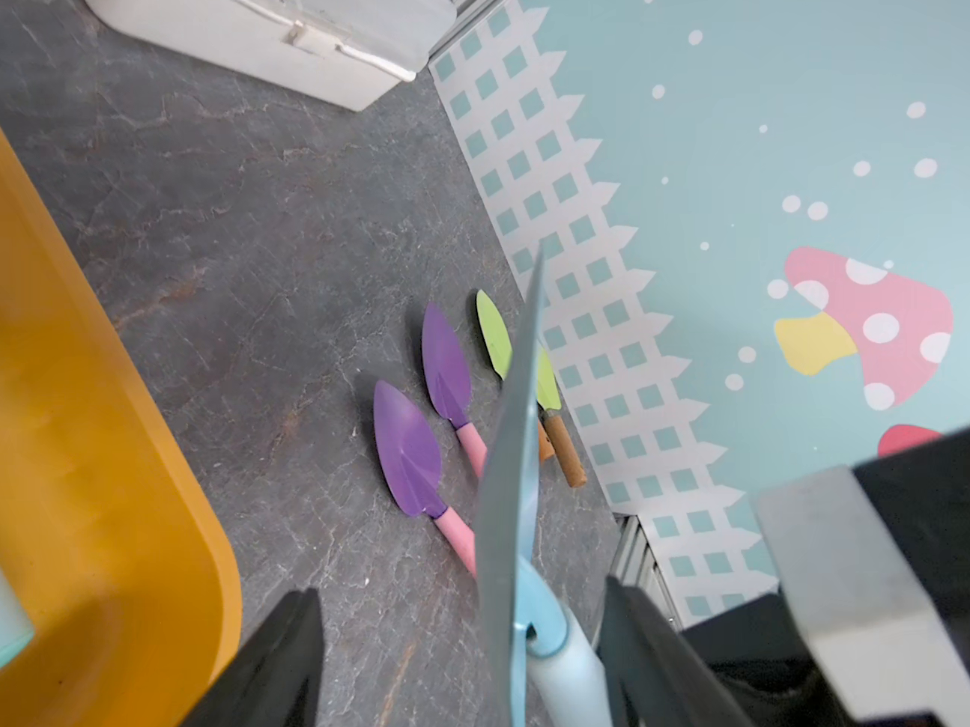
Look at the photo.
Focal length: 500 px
[request] Report fingertip-to-storage box at (40, 369) range. [cm] Format: JSON
[reply] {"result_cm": 20.0}
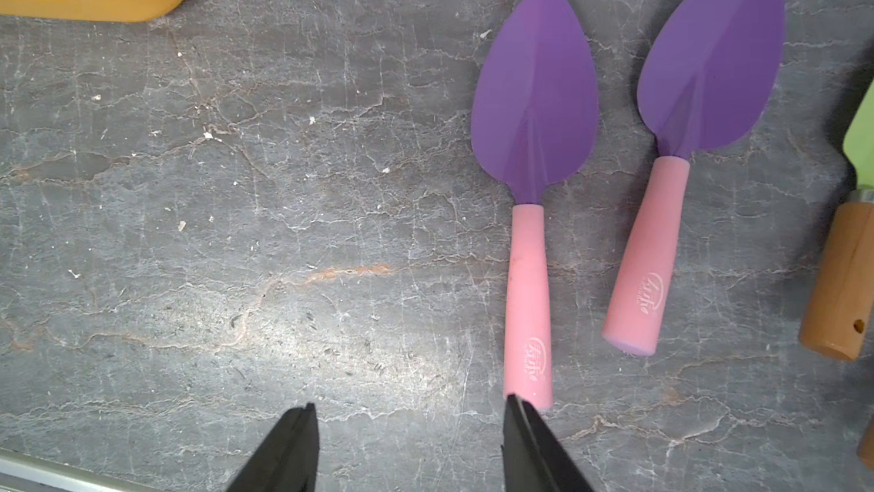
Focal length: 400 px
[request] Report fingertip-to-twin purple shovel at (715, 56) range. [cm] Format: JSON
[reply] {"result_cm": 25.5}
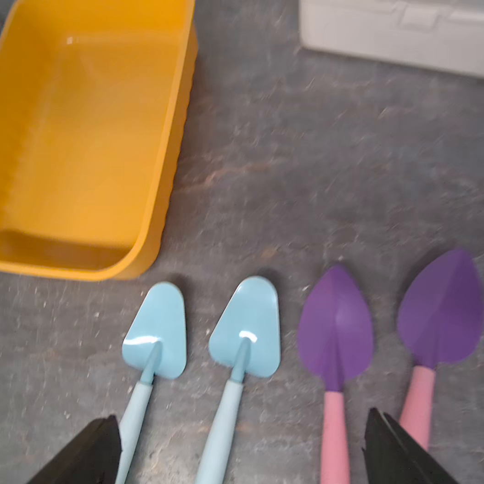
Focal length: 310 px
[request] Report fingertip-to-purple shovels at (334, 329) range. [cm] Format: JSON
[reply] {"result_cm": 23.4}
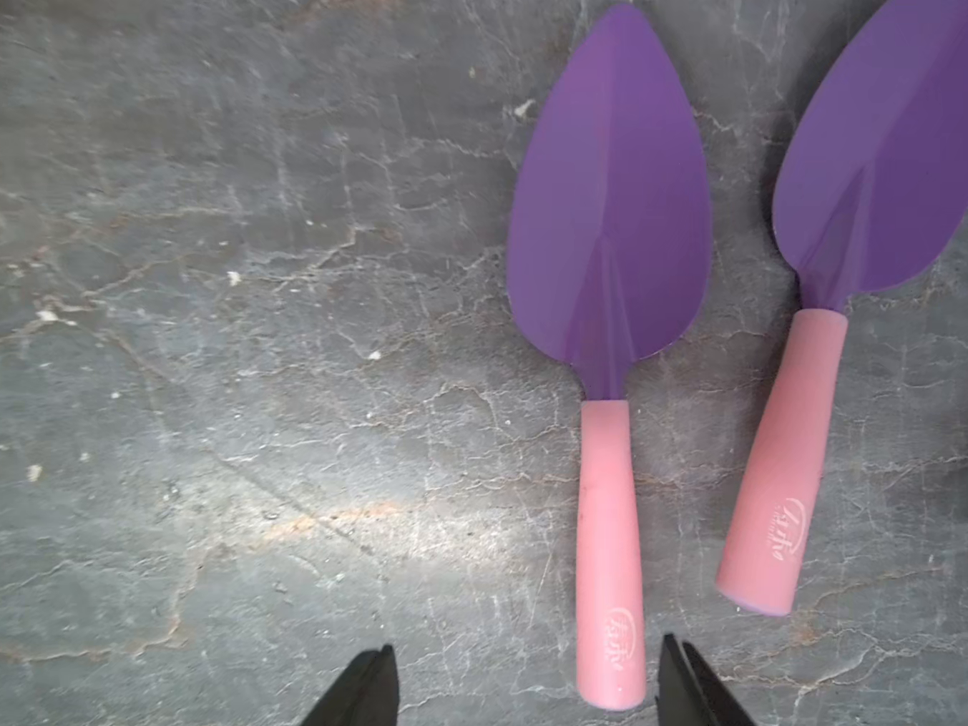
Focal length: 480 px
[request] Report fingertip-to-pink handle at (607, 536) range. [cm] Format: JSON
[reply] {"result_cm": 8.2}
